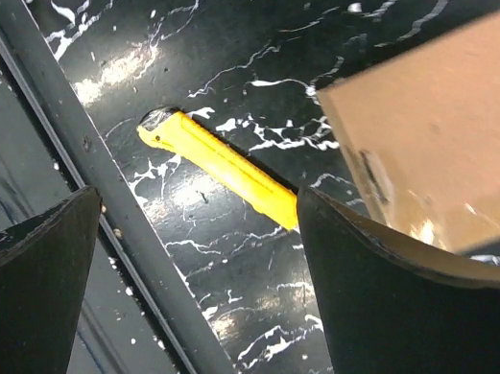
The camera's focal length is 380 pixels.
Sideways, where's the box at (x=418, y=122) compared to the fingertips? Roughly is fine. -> Right 11 cm.
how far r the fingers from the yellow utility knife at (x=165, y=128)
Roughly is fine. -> ~12 cm.
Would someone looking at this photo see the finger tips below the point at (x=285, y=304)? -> No.
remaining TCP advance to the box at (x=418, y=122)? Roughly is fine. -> ~5 cm.
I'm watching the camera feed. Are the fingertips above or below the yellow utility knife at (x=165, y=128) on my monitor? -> Below.
